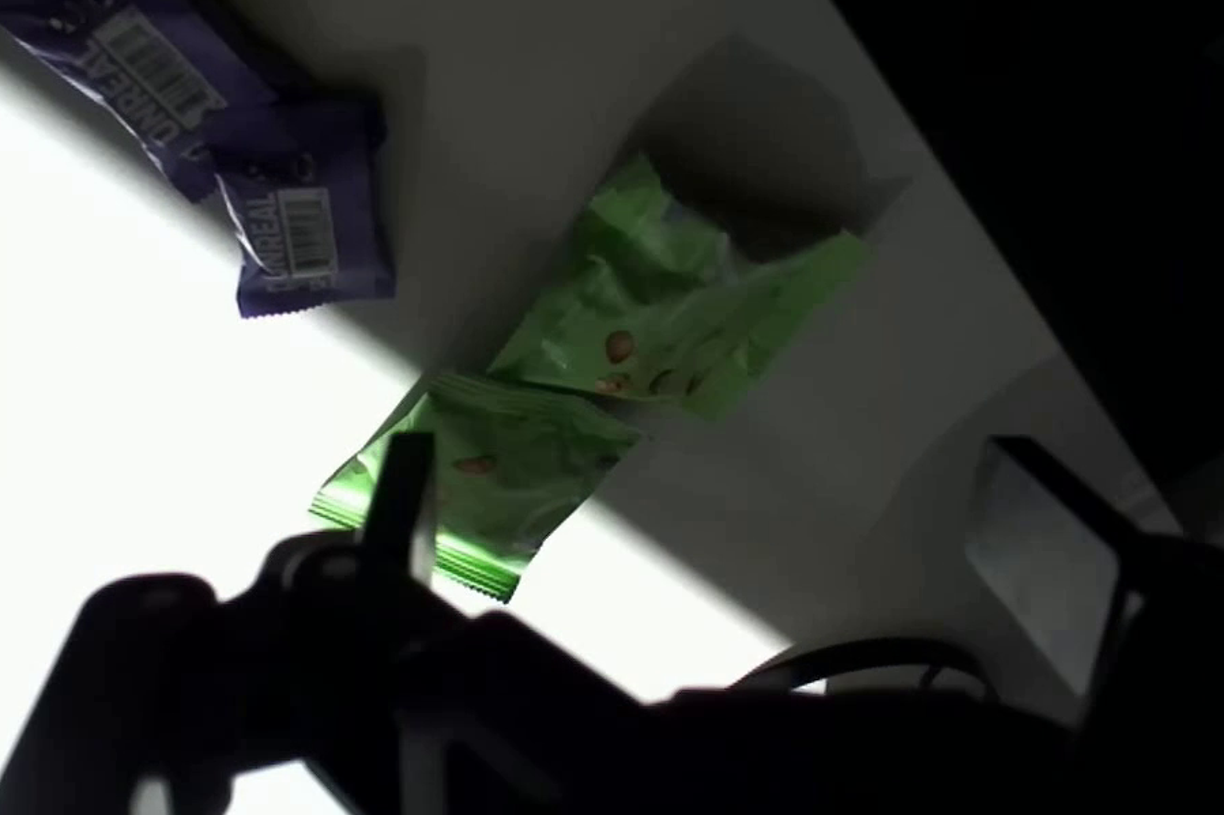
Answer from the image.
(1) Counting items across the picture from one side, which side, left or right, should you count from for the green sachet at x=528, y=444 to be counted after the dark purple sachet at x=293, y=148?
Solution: Left.
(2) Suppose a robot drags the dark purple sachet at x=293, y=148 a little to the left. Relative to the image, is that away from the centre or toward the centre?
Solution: Away from the centre.
